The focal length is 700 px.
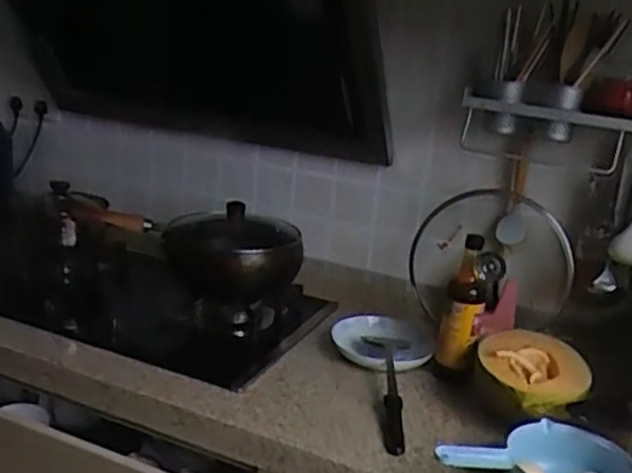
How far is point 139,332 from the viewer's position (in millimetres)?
1383

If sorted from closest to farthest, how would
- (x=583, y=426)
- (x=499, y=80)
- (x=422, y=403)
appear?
(x=583, y=426) → (x=422, y=403) → (x=499, y=80)

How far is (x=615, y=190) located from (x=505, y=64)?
311 mm

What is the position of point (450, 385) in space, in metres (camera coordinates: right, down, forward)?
(0.241, 0.269, 1.256)

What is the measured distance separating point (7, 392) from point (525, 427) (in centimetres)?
99.0

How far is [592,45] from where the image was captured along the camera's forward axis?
1326 mm

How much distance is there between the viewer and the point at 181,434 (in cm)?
109.6

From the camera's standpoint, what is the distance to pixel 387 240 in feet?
5.098

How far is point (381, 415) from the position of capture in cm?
113.4

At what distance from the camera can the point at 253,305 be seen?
1392mm

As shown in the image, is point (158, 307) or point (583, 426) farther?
point (158, 307)

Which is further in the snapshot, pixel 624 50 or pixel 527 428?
pixel 624 50

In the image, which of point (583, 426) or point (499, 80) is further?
point (499, 80)

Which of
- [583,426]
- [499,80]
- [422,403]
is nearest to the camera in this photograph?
[583,426]

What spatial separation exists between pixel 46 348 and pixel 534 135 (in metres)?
0.991

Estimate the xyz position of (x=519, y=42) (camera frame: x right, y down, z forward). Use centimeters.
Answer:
(38.1, -36.4, 131.2)

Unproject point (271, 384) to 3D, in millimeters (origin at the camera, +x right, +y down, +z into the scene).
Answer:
(-77, 254, 1192)

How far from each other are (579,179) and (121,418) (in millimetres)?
961

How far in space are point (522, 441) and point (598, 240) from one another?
0.487 meters

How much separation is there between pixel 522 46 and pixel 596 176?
28.4 cm

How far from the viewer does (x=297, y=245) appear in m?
1.347

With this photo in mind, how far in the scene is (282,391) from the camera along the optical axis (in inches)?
45.93

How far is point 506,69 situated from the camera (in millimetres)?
1338
